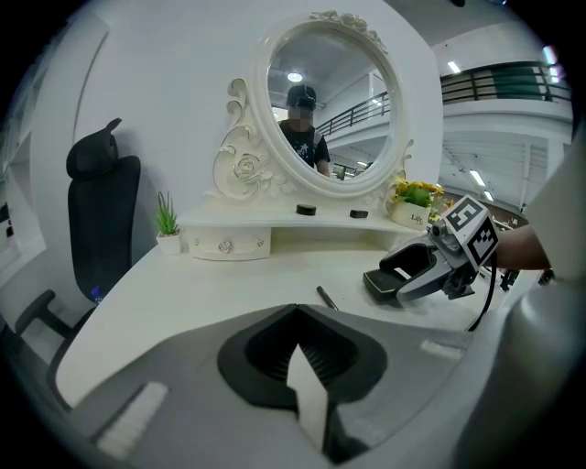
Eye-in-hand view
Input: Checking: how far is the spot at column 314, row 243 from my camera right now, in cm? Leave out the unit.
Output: 40.3
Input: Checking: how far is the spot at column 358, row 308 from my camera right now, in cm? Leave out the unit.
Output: 19.0
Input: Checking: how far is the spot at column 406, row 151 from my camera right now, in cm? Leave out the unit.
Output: 37.7
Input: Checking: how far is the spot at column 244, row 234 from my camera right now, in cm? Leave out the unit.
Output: 25.3
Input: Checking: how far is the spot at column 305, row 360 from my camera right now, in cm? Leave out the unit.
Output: 11.7
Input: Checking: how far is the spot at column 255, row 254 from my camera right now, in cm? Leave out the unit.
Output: 28.0
